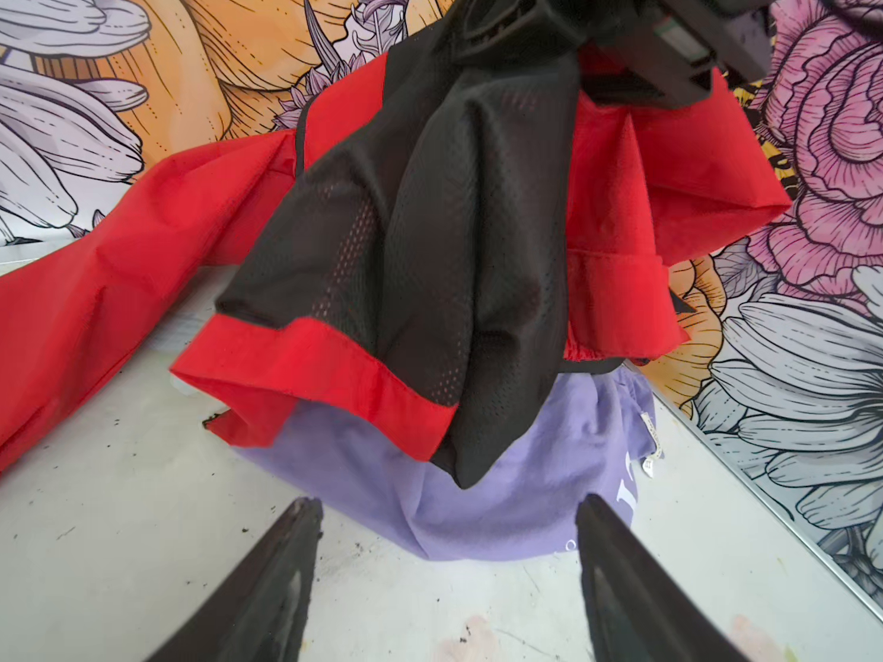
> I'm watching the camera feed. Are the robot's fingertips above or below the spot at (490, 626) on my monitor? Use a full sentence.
In the picture, the robot's fingertips are above the spot at (490, 626).
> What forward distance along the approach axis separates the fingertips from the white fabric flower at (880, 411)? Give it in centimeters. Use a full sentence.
The axial distance from the jaws to the white fabric flower at (880, 411) is 19.8 cm.
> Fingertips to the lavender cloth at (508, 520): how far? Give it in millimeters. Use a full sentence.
The gap between the jaw tips and the lavender cloth at (508, 520) is about 191 mm.
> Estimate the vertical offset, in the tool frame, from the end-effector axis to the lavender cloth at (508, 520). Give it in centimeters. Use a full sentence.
The up/down move of the end effector in its own frame that lines it up with the lavender cloth at (508, 520) is 15.2 cm down.
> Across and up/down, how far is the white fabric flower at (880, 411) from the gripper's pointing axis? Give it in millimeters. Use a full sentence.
The alignment correction needed for the white fabric flower at (880, 411) in the gripper frame is 372 mm right and 150 mm down.
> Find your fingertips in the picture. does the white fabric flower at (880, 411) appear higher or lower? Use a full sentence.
In the picture, the white fabric flower at (880, 411) appears higher than the fingertips.
